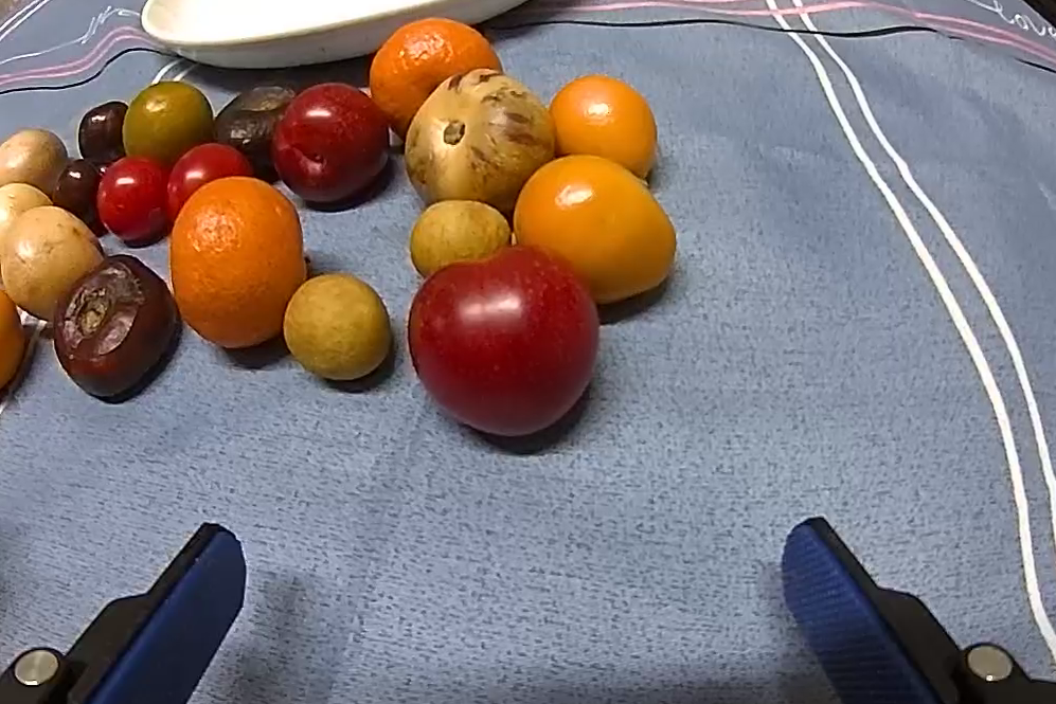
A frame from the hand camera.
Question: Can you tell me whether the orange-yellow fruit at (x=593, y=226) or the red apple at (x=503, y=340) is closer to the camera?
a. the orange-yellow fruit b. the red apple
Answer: b. the red apple

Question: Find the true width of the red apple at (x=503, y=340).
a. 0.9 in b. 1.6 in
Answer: b. 1.6 in

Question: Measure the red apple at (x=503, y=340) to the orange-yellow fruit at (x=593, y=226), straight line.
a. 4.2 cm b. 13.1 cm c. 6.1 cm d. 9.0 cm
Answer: a. 4.2 cm

